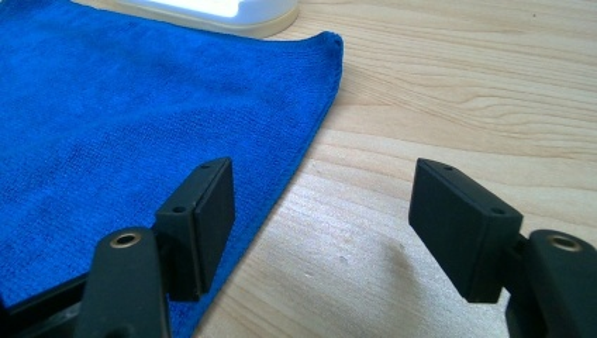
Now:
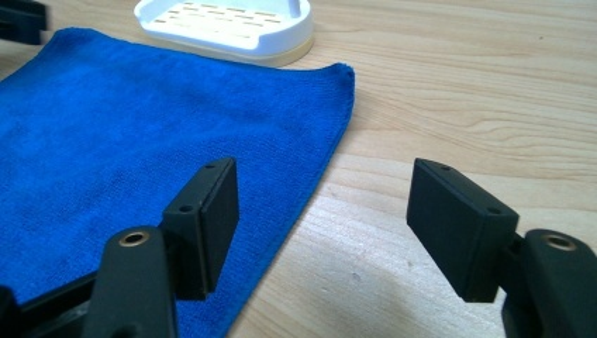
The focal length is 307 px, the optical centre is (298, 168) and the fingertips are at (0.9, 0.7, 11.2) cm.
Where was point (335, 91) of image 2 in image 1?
[321, 63]
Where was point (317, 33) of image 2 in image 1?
[302, 4]
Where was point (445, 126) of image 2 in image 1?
[438, 102]
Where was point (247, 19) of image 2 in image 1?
out of view
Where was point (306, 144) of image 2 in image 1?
[289, 118]
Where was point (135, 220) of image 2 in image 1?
[96, 200]
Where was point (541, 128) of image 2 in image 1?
[536, 106]
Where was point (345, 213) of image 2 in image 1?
[331, 192]
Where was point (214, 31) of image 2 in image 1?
out of view
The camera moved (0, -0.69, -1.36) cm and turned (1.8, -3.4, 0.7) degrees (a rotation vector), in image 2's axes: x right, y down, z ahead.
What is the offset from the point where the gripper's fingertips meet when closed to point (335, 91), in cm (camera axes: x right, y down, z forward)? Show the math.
Same point in image 1: (321, 63)
Lens distortion: small
With the camera's turn undone = (321, 63) rotated by (-1.8, 3.4, -0.7) degrees = (338, 73)
Disparity in y = 73 - 91 = -18 px
Pixels from centre = 73 - 168 = -95 px
Depth = (focal length * move down - pixels from centre * move ahead) / disparity = (307 * (-0.69) - (-95) * (-1.36)) / (-18) = (-211.83 - 129.2) / (-18) = -341.03 / (-18) = 18.9 cm
Right of the camera = (x - centre x) * depth / focal length = (335 - 298) * 18.9 / 307 = 2.3 cm
Down from the camera = (y - centre y) * depth / focal length = (91 - 168) * 18.9 / 307 = -4.7 cm
From the fingertips = (right, down, depth) - fingertips = (2.3, -4.7, 18.9) - (0.9, 0.7, 11.2) = (1.4, -5.4, 7.7) cm
Would the fingertips close on that exact spot? no
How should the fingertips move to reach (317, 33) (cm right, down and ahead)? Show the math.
Same point in image 1: (302, 4)
Lens distortion: small
With the camera's turn undone = (302, 4) rotated by (-1.8, 3.4, -0.7) degrees = (318, 16)
Disparity in y = 16 - 33 = -17 px
Pixels from centre = 16 - 168 = -152 px
Depth = (focal length * move down - pixels from centre * move ahead) / disparity = (307 * (-0.69) - (-152) * (-1.36)) / (-17) = (-211.83 - 206.72) / (-17) = -418.55 / (-17) = 24.6 cm
Right of the camera = (x - centre x) * depth / focal length = (317 - 298) * 24.6 / 307 = 1.5 cm
Down from the camera = (y - centre y) * depth / focal length = (33 - 168) * 24.6 / 307 = -10.8 cm
From the fingertips = (right, down, depth) - fingertips = (1.5, -10.8, 24.6) - (0.9, 0.7, 11.2) = (0.6, -11.5, 13.4) cm
Would the fingertips close on that exact spot? no
